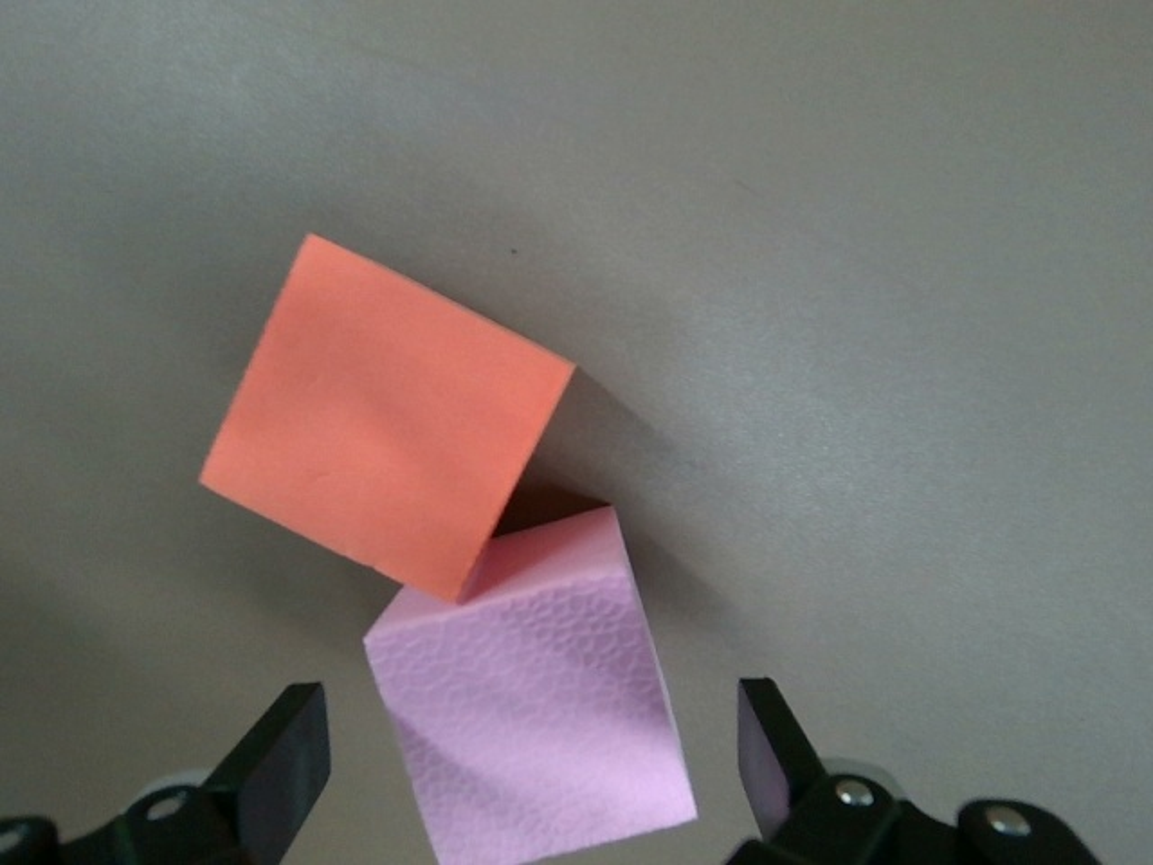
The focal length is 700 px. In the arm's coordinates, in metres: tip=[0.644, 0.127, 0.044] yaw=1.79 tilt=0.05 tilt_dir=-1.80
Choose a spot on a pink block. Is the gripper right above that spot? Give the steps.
Pink block: pixel (526, 698)
Spot straight below the gripper: (535, 689)
Error right in the image ≈ 0.000 m
Error up in the image ≈ 0.005 m
Image right, in the arm's axes = (cos(yaw), sin(yaw)) = (cos(1.79), sin(1.79)) = (-0.217, 0.976)
Image up, in the arm's axes = (-sin(yaw), cos(yaw)) = (-0.976, -0.217)
Move = error right × image right + error up × image up = 0.000 × (-0.217, 0.976) + 0.005 × (-0.976, -0.217) = (-0.005, -0.001) m
Target = tip + move = (0.644, 0.127) + (-0.005, -0.001) = (0.639, 0.126) m
Length of the move = √((-0.005)² + (-0.001)²) = 0.005 m
Lined up (within 0.02 m)? 0.005 < 0.02, so yes
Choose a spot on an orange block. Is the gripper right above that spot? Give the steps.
Orange block: pixel (390, 413)
Spot straight below the gripper: (535, 689)
Error right in the image ≈ -0.027 m
Error up in the image ≈ 0.066 m
Image right, in the arm's axes = (cos(yaw), sin(yaw)) = (cos(1.79), sin(1.79)) = (-0.217, 0.976)
Image up, in the arm's axes = (-sin(yaw), cos(yaw)) = (-0.976, -0.217)
Move = error right × image right + error up × image up = -0.027 × (-0.217, 0.976) + 0.066 × (-0.976, -0.217) = (-0.059, -0.041) m
Target = tip + move = (0.644, 0.127) + (-0.059, -0.041) = (0.585, 0.086) m
Length of the move = √((-0.059)² + (-0.041)²) = 0.072 m
Lined up (within 0.02 m)? 0.072 ≥ 0.02, so no
